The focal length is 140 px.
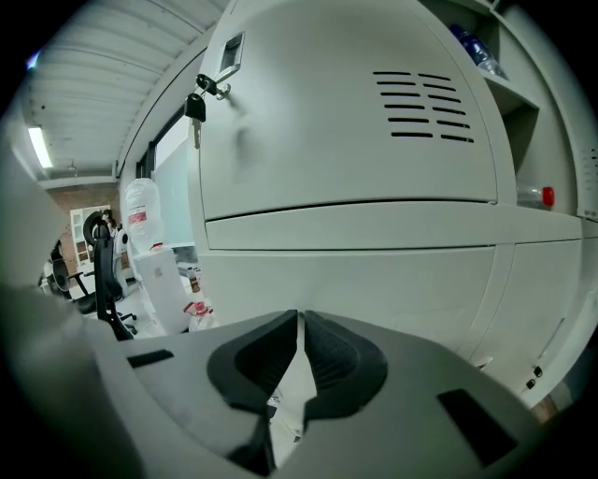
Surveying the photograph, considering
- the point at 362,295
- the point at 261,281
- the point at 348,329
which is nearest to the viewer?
the point at 348,329

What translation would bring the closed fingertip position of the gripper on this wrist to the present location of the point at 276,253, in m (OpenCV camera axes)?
(-0.013, -0.044, 0.004)

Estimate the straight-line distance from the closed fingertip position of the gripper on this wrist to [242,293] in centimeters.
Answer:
5.8

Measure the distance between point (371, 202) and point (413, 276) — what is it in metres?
0.06

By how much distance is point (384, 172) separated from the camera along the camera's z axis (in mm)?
75

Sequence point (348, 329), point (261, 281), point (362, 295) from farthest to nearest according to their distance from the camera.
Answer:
point (261, 281) → point (362, 295) → point (348, 329)

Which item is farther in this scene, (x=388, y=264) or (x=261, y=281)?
(x=261, y=281)

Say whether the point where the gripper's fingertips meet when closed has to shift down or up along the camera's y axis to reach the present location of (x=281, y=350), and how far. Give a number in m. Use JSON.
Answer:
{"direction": "down", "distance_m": 0.019}

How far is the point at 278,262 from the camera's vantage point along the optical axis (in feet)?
0.36

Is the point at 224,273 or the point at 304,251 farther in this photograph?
the point at 224,273

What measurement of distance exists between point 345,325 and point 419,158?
0.11 m

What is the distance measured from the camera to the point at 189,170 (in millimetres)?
129

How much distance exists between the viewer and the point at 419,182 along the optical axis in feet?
0.23

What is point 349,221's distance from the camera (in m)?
0.09

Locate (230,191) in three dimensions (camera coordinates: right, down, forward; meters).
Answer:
(-0.063, -0.044, 0.115)

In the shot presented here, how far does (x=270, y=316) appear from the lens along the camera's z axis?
0.313ft

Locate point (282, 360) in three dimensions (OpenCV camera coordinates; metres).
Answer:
(-0.013, 0.081, 0.079)

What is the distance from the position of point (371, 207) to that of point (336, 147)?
4.5 cm

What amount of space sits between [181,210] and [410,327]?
1.96m

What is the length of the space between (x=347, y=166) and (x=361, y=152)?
0.044ft

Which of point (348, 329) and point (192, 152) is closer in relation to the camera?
point (348, 329)

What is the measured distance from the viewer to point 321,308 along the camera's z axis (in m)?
0.10

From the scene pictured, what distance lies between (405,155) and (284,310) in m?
0.15

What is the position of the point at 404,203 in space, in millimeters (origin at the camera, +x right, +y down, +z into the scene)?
(63, -23, 74)

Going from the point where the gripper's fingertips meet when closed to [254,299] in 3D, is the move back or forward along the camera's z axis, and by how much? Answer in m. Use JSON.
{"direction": "forward", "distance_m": 0.025}

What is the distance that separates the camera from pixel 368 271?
90mm

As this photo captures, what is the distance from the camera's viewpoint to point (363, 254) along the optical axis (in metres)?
0.09
